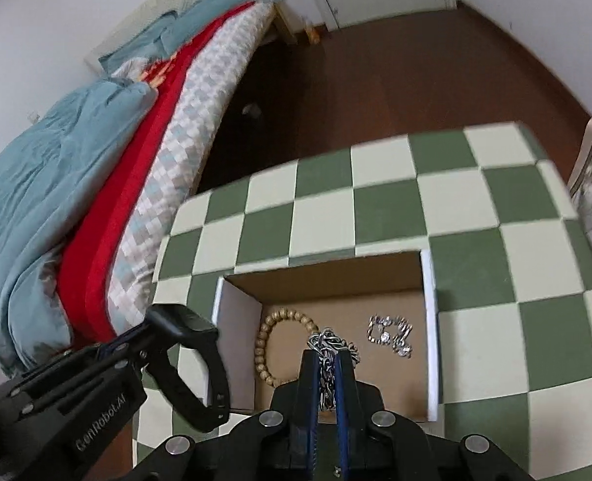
- camera-to-spot at (559,371) distance: 163 millimetres.
- measured depth of the spot at (174,42): 1420 millimetres.
- distance from camera to the spot at (533,271): 216 millimetres.
- the spot at (352,80) vs the spot at (457,267) nearer: The spot at (457,267).
- the spot at (378,63) distance from viewpoint: 1307 millimetres.
